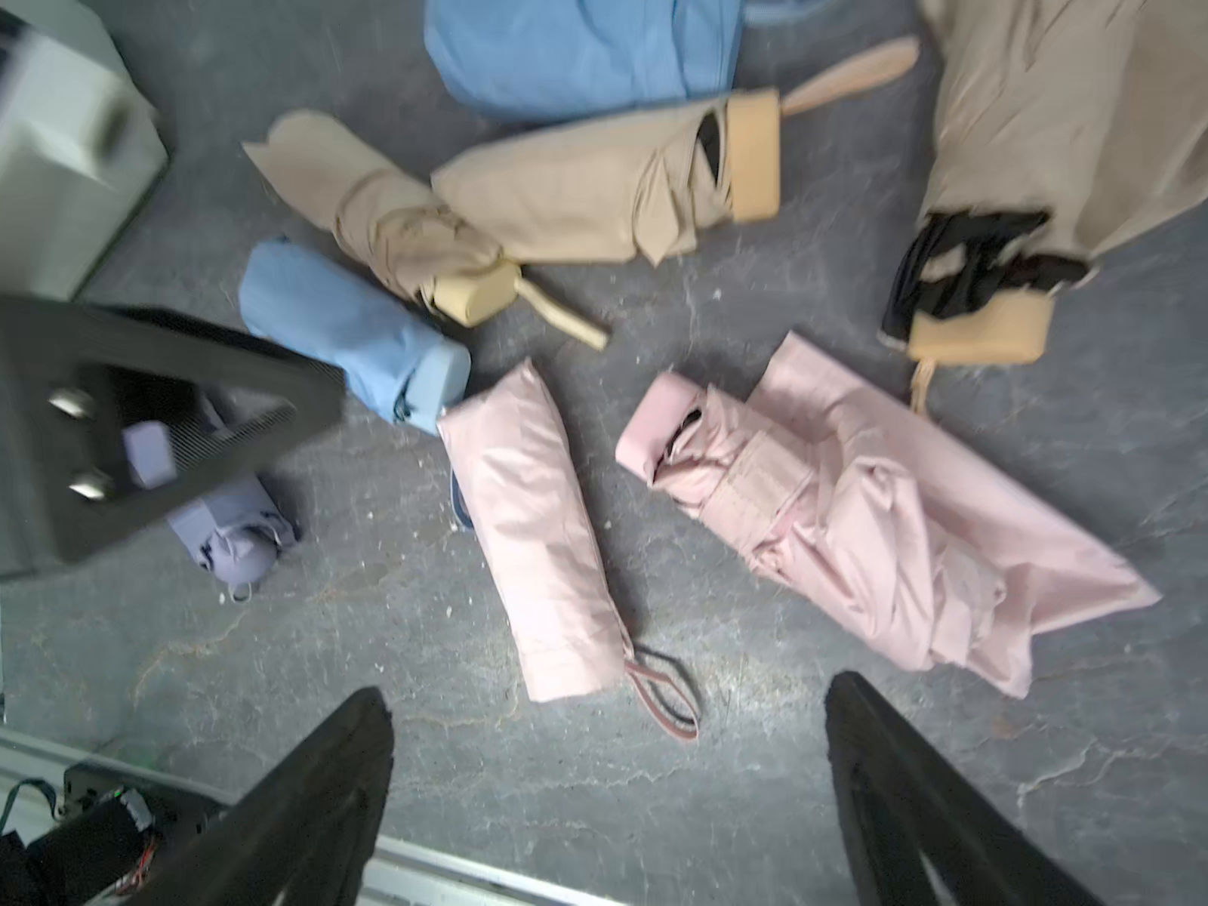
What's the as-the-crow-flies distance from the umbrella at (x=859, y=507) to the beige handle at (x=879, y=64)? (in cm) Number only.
18.1

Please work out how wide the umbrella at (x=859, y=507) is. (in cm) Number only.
9.7

